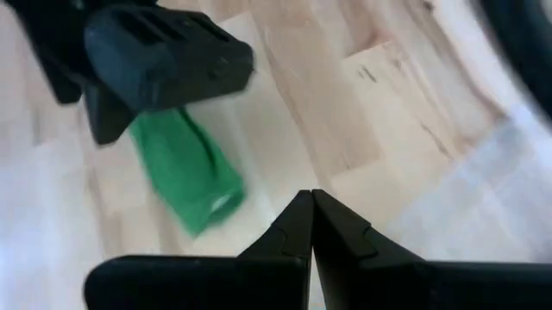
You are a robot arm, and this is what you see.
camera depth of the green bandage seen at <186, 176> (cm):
18
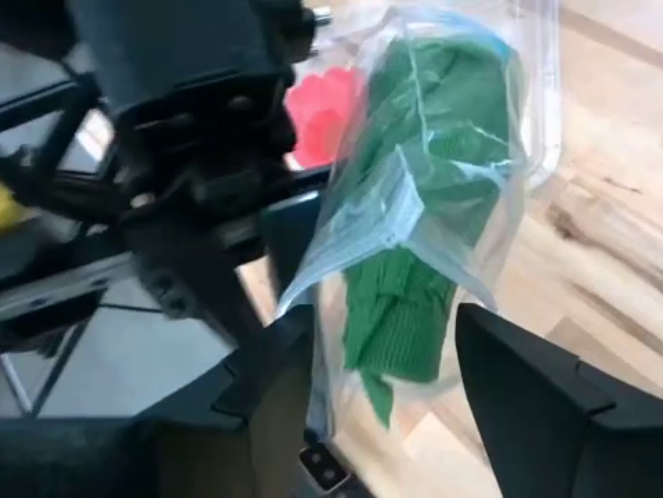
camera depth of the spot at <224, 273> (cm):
15
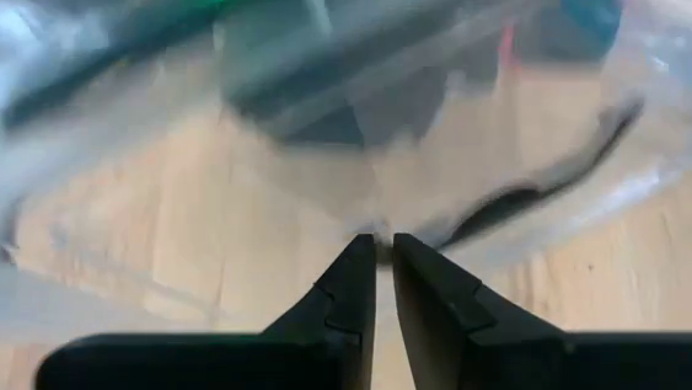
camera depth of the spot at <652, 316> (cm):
20
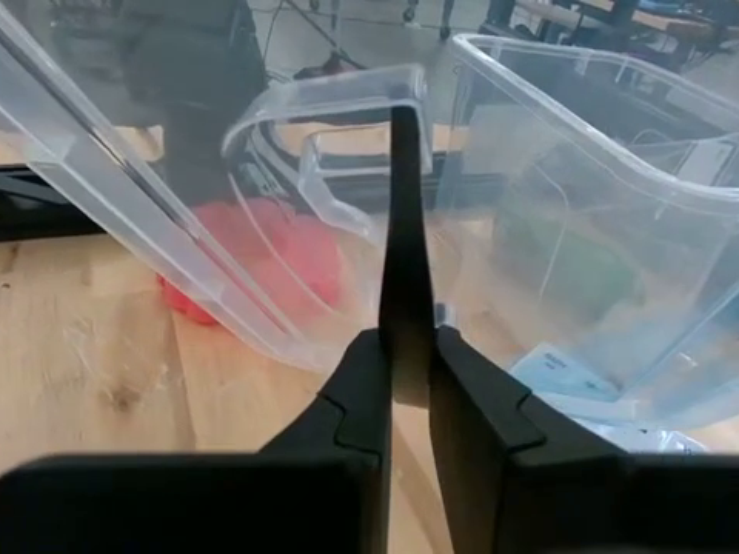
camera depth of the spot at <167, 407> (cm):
26
